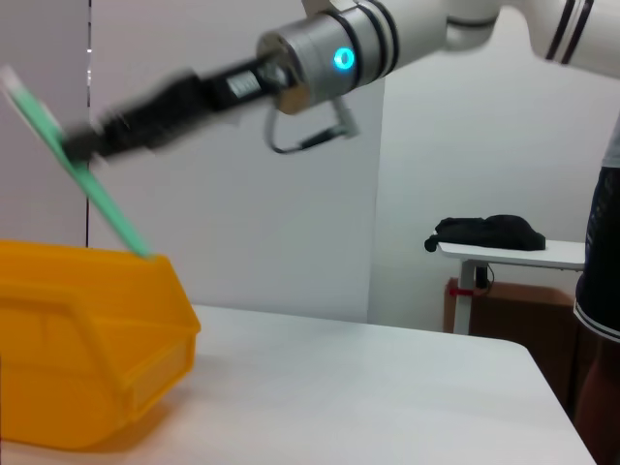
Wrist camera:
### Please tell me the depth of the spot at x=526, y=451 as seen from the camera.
approximately 45.6 cm

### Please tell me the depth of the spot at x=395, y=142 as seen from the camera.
approximately 271.2 cm

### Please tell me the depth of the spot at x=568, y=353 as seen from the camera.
approximately 233.7 cm

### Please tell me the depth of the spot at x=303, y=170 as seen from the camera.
approximately 79.2 cm

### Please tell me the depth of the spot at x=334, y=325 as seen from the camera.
approximately 75.5 cm

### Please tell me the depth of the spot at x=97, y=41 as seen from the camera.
approximately 81.6 cm

